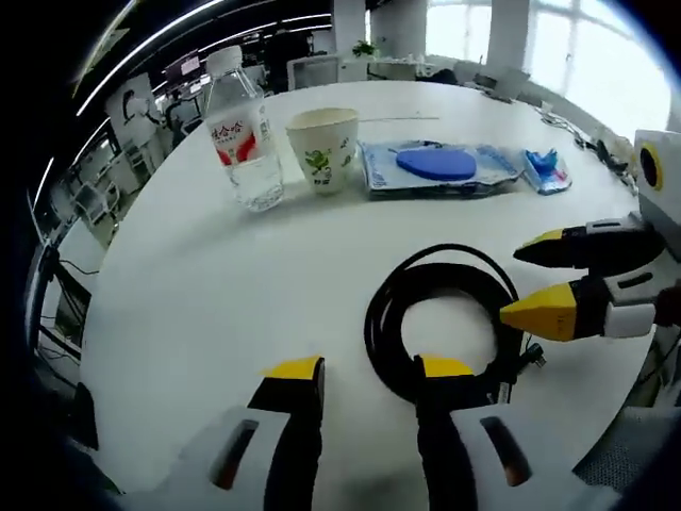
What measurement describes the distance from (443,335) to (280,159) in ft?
1.03

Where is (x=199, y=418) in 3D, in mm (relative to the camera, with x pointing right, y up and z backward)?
(-121, -115, -101)

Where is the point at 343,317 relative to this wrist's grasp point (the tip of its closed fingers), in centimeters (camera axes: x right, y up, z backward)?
(-1.1, 1.3, -2.8)

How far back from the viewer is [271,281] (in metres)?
0.17

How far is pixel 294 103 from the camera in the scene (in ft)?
1.73

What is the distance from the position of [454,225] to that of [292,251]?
15.2 cm

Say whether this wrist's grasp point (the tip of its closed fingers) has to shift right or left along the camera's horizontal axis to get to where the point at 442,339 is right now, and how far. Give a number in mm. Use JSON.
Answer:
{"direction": "right", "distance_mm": 55}

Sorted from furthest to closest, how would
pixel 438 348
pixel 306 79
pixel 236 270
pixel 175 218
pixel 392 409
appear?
pixel 306 79
pixel 175 218
pixel 236 270
pixel 438 348
pixel 392 409

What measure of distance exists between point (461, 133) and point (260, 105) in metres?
0.36

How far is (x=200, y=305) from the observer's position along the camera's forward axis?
158mm

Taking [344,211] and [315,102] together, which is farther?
[315,102]

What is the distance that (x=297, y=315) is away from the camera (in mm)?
154

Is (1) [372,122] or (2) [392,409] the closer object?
(2) [392,409]

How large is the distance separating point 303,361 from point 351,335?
0.05 metres

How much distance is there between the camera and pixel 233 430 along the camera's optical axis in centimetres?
4.7

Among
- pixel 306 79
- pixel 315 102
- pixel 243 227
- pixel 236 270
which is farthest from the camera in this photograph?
pixel 306 79

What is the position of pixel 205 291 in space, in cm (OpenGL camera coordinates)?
(-14.2, -2.6, -16.6)

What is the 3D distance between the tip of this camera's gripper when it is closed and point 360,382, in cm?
2.3

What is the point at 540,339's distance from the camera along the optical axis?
12.9cm

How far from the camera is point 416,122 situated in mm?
373

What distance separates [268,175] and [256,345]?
0.16 meters

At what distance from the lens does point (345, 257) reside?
183 millimetres

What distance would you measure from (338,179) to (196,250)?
17.5cm

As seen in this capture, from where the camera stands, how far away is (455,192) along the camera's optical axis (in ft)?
0.73

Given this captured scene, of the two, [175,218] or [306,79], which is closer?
[175,218]

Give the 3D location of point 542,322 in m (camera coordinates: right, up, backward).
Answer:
(0.089, -0.029, -0.083)

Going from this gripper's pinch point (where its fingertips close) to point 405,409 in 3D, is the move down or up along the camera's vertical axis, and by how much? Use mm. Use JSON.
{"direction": "down", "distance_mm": 38}
